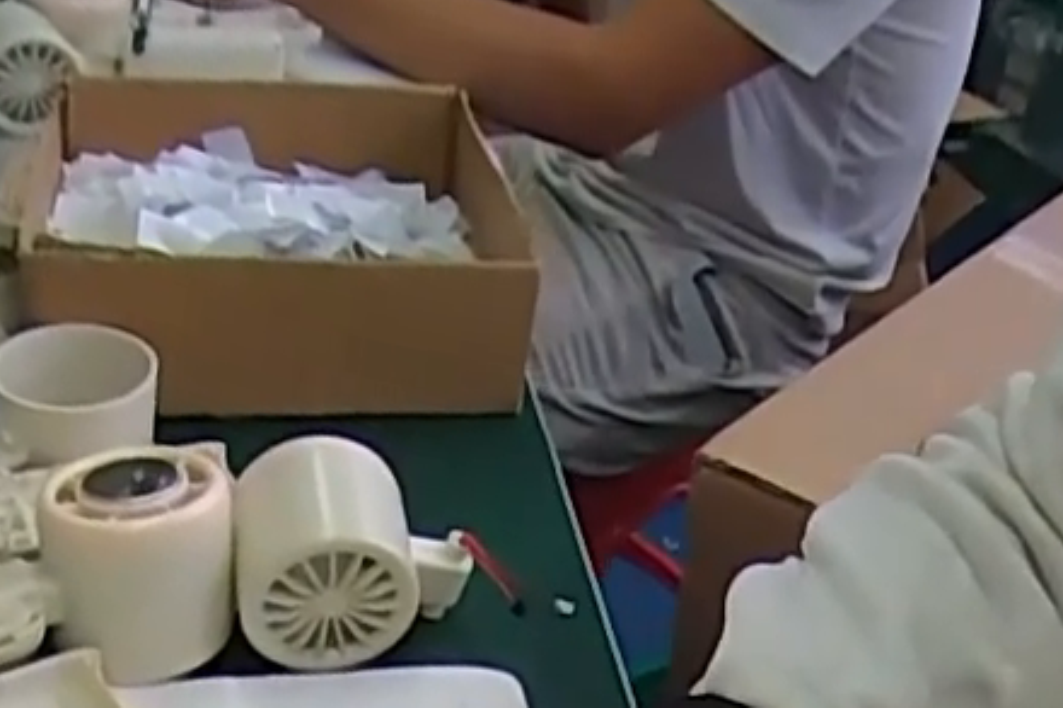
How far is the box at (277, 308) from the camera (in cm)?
64.1
